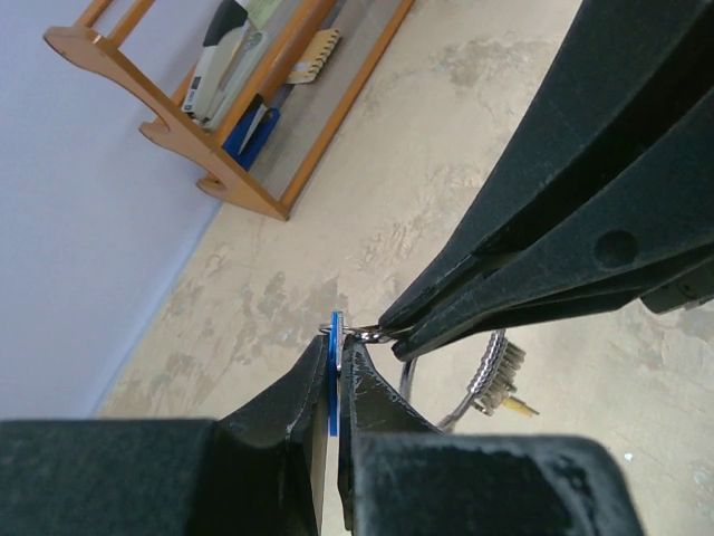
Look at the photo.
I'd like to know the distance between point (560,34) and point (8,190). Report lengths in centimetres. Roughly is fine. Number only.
69
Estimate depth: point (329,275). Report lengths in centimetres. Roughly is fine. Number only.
54
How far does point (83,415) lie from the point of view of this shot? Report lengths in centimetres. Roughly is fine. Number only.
64
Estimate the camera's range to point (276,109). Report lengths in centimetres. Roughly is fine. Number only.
71
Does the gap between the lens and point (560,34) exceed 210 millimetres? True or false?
True.
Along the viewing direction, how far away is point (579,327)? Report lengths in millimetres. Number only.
391
